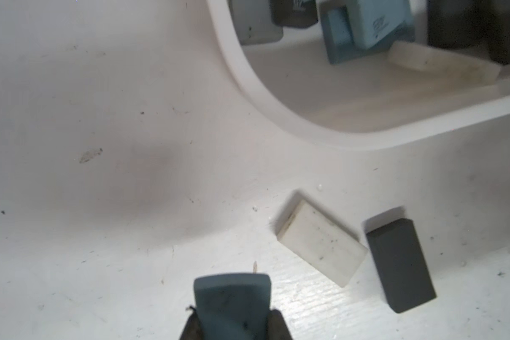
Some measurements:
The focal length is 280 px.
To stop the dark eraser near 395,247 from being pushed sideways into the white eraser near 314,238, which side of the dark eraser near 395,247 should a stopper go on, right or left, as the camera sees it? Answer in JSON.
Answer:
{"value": "left"}
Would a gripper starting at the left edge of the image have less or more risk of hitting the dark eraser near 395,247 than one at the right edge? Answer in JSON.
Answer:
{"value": "less"}
